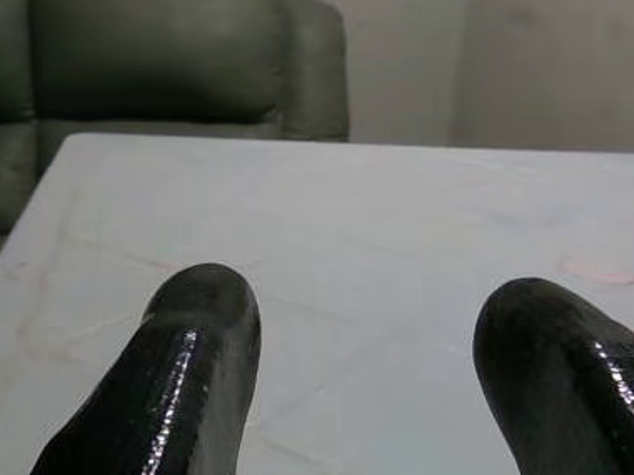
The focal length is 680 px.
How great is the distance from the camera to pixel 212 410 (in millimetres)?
70

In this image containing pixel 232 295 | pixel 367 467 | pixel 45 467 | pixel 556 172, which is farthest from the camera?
pixel 556 172

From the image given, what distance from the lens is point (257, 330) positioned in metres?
0.102

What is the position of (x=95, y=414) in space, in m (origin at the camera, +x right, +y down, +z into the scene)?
(-0.022, 0.017, 0.065)

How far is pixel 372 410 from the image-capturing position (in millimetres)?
293

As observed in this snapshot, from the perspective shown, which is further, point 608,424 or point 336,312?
point 336,312

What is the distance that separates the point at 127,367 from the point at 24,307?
325 millimetres

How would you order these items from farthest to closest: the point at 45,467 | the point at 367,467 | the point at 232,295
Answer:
the point at 367,467 > the point at 232,295 > the point at 45,467

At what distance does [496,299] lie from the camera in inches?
3.93

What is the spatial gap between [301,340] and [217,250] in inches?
5.16

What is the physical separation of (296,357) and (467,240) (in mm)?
223

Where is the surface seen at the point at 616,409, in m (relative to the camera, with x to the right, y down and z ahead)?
(0.030, 0.017, 0.066)

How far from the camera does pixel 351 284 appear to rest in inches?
16.43

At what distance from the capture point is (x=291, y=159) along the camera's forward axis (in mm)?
832

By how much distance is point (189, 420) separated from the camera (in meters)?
0.064

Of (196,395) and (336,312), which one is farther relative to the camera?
(336,312)

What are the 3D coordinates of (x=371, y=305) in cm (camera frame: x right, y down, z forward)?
(3.2, 4.0, 39.1)

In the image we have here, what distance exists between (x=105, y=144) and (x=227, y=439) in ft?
2.561

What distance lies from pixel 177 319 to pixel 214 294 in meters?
0.011

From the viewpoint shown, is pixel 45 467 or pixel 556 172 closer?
pixel 45 467

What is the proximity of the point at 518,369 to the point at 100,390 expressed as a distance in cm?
5.3

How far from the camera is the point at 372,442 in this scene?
27.2 centimetres

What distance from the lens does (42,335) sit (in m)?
0.336
